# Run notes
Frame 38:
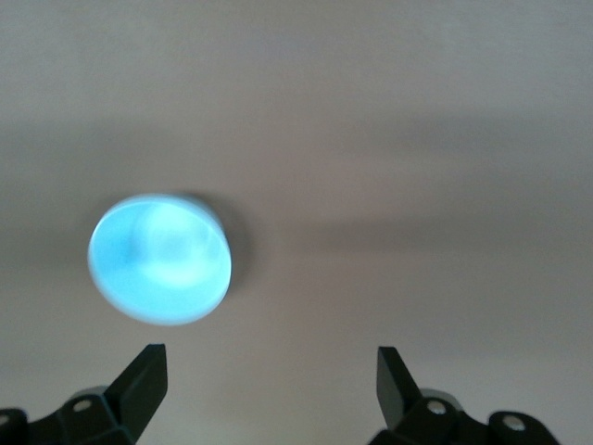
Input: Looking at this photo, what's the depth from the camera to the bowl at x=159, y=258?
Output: 35.0 centimetres
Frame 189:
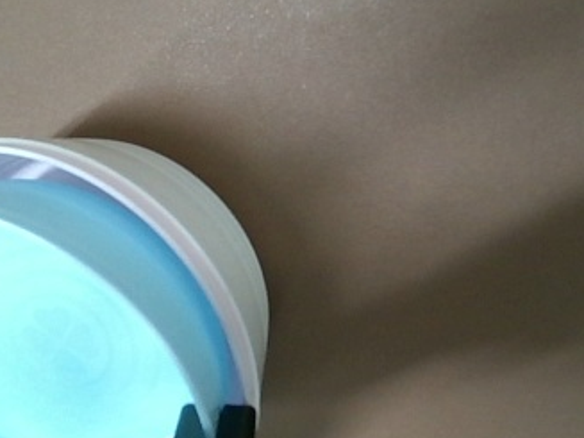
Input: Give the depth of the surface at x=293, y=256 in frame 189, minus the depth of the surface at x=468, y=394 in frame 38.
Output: -23.5 centimetres
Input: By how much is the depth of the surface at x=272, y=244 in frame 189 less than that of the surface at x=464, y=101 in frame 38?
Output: 10.3 centimetres
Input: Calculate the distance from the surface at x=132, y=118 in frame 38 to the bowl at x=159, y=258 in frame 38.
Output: 13.2 centimetres
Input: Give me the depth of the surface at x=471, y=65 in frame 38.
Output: 29.5 centimetres
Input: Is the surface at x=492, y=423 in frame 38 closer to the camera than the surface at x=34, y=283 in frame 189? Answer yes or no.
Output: yes
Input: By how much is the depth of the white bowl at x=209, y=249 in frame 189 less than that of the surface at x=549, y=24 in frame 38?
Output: 11.8 centimetres
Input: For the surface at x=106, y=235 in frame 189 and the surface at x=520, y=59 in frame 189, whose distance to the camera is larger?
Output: the surface at x=520, y=59 in frame 189
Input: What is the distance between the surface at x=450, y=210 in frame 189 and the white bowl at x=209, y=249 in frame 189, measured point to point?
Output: 6.5 centimetres
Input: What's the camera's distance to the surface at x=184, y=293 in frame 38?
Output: 35.6 centimetres
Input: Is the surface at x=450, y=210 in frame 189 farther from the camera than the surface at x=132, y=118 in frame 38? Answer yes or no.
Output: no
